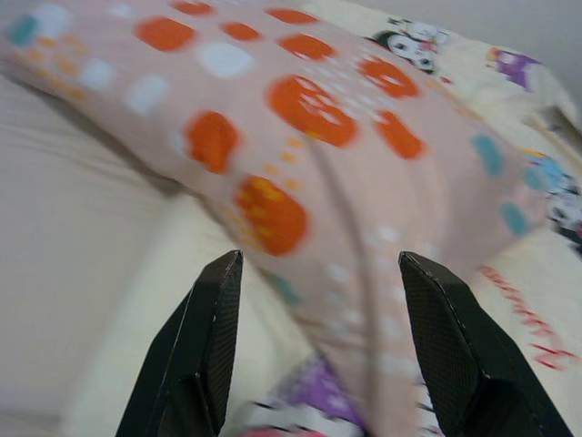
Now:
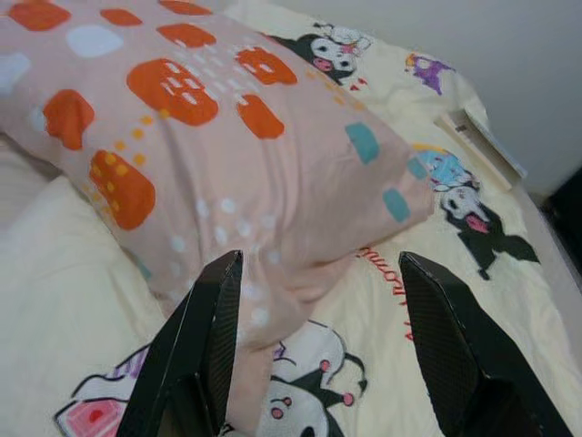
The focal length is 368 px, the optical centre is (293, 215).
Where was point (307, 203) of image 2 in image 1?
[452, 225]
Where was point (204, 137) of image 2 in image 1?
[353, 160]
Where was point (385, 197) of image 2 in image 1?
[504, 210]
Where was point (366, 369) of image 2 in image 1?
hidden
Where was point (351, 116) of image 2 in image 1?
[474, 128]
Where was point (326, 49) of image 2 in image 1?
[405, 46]
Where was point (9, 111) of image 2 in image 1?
[141, 131]
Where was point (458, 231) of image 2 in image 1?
[568, 242]
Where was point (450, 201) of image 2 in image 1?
[555, 210]
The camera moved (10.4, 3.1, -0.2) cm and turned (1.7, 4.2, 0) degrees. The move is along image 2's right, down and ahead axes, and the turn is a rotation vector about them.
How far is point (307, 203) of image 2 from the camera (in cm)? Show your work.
Match in image 1: (452, 225)
Lens distortion: small
Without the rotation = (452, 225) rotated by (-1.7, -4.2, 0) degrees = (421, 236)
Disparity in x = 421 − 307 = 114 px
Pixels from centre = 421 − 293 = 128 px
Depth = (focal length × move right − pixels from centre × move ahead) ÷ disparity = (368 × 10.4 − 128 × (-0.2)) ÷ 114 = (3827.2 − (-25.6)) ÷ 114 = 3852.8 ÷ 114 = 33.8 cm
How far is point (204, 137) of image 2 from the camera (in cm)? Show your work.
Match in image 1: (353, 160)
Lens distortion: small
Without the rotation = (353, 160) rotated by (-1.7, -4.2, 0) degrees = (325, 172)
Disparity in x = 325 − 204 = 121 px
Pixels from centre = 325 − 293 = 32 px
Depth = (focal length × move right − pixels from centre × move ahead) ÷ disparity = (368 × 10.4 − 32 × (-0.2)) ÷ 121 = (3827.2 − (-6.4)) ÷ 121 = 3833.6 ÷ 121 = 31.7 cm
